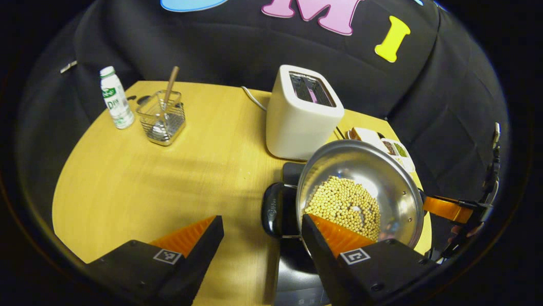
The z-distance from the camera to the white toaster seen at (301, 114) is 11 inches.
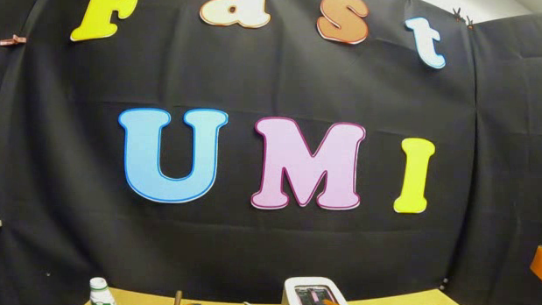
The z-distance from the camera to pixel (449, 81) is 39 inches.
